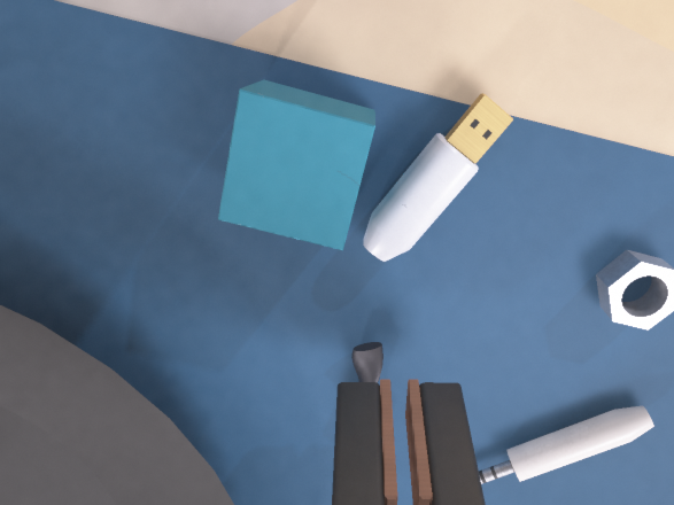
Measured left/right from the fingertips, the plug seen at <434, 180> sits 7 mm to the right.
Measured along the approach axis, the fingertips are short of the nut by 16 mm.
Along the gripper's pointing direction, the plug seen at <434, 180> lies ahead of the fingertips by 15 mm.
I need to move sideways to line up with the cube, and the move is 21 mm to the left.
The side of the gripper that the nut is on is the right.
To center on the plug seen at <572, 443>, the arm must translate right.
